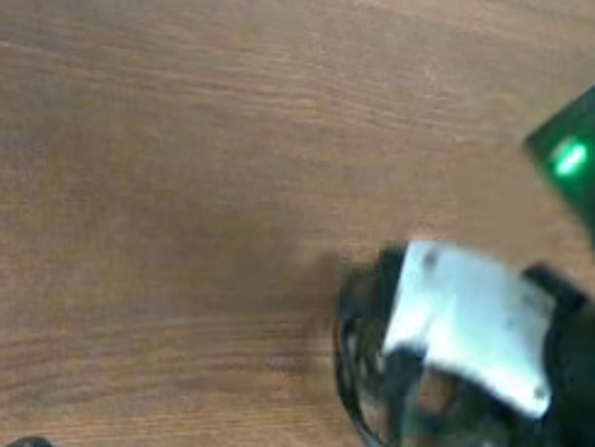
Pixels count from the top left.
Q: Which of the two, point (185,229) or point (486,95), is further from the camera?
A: point (486,95)
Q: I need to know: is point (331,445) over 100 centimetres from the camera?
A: nope
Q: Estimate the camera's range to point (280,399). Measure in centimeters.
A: 43.6 centimetres
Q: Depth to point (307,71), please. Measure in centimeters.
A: 53.1 centimetres
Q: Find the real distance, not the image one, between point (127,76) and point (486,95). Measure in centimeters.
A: 26.6 centimetres
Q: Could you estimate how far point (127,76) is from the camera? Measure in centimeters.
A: 47.7 centimetres
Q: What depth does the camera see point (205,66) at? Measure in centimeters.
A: 49.9 centimetres
